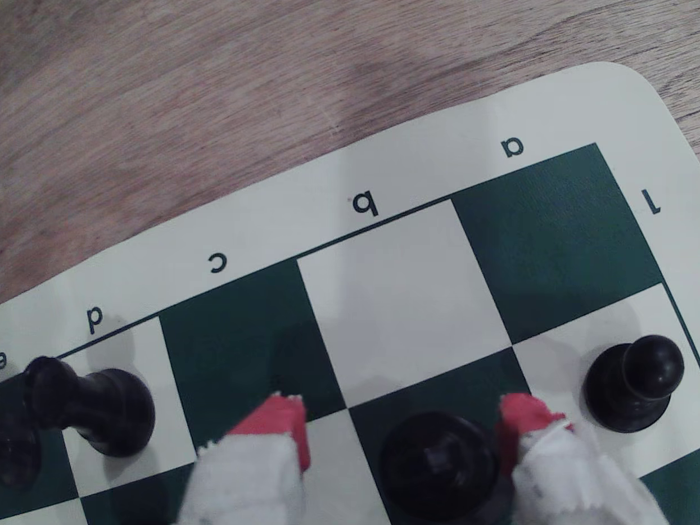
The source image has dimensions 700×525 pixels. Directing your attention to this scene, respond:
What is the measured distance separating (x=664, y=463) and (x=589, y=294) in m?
0.04

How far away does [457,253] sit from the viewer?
0.15 m

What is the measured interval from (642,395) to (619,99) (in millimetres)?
80

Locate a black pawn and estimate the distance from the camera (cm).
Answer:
(633, 381), 11.1 cm

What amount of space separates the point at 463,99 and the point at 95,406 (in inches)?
4.44

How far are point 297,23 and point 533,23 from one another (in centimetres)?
6.5

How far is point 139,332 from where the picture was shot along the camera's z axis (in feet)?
0.53

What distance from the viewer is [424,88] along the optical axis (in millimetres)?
169

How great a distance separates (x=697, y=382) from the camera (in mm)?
132

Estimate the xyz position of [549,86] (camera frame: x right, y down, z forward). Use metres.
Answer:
(0.048, -0.044, 0.161)

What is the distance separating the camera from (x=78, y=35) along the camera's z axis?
0.674ft

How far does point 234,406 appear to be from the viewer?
151 millimetres

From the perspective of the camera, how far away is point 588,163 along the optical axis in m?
0.15

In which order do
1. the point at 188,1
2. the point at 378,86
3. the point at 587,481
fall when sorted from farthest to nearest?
the point at 188,1
the point at 378,86
the point at 587,481

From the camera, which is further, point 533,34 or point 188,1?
point 188,1

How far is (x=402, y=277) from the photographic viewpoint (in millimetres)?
153

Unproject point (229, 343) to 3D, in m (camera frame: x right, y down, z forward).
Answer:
(-0.028, 0.018, 0.156)

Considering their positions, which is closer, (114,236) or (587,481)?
(587,481)
